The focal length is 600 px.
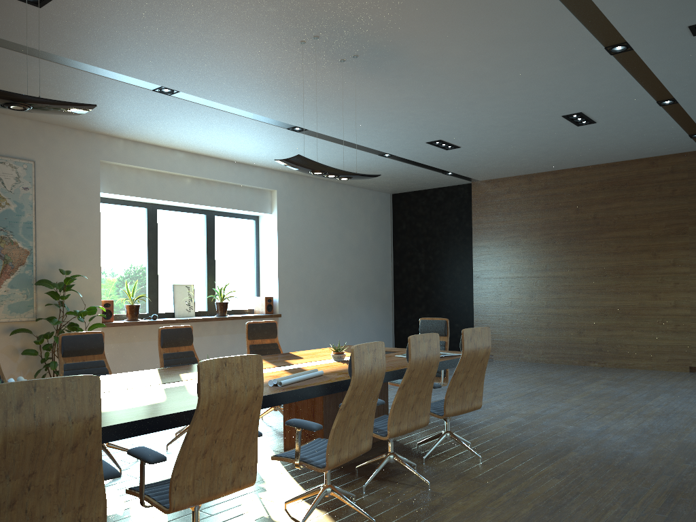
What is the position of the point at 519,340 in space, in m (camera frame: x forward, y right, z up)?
(12.00, 3.42, -1.02)

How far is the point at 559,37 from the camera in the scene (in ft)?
17.9

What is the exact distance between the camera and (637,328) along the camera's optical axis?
1064 cm

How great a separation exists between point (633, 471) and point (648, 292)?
22.0 ft

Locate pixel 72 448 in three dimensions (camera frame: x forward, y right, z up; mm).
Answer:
(2355, -1078, -624)

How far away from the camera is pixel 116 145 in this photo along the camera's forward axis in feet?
28.5

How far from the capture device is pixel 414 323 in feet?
44.9

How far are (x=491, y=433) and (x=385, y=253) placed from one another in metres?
8.17

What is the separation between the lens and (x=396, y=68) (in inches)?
242

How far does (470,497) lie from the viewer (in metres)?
4.17

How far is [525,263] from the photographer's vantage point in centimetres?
1193

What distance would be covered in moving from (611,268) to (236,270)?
6.82 metres

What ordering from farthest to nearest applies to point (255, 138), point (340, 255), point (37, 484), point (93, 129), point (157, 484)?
point (340, 255), point (255, 138), point (93, 129), point (157, 484), point (37, 484)

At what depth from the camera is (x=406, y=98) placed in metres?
7.10

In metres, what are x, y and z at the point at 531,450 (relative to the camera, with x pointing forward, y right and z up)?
(5.36, 1.63, -1.44)

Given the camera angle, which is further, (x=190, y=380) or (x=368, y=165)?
(x=368, y=165)

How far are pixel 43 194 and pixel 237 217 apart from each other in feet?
12.3

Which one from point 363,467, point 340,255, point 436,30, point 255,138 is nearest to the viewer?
point 363,467

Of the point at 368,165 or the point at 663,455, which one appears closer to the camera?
the point at 663,455

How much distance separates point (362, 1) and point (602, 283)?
317 inches

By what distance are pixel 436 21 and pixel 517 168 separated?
6647 mm

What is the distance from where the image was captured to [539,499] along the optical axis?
4.10 meters

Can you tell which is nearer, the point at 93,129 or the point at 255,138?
the point at 93,129
